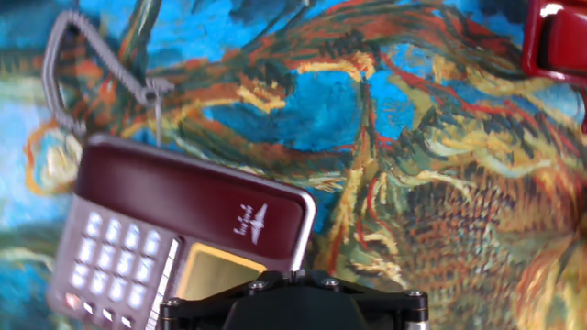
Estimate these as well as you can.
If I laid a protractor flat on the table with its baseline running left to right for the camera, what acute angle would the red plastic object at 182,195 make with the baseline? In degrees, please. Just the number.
17
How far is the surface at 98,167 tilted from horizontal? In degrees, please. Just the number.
7
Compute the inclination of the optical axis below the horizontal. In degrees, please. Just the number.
87
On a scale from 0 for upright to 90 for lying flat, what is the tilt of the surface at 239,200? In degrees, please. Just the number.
78
